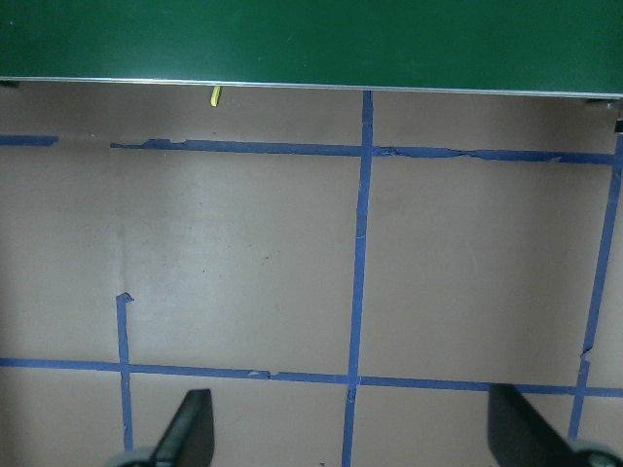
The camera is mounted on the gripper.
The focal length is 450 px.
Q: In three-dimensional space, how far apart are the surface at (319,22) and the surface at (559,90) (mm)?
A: 193
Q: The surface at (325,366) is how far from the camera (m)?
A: 0.481
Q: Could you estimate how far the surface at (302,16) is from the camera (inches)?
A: 13.8
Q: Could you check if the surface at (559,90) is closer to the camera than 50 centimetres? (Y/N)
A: Y.
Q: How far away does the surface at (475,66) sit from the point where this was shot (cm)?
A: 34.9
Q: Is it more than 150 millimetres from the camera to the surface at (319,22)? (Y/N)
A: Y.
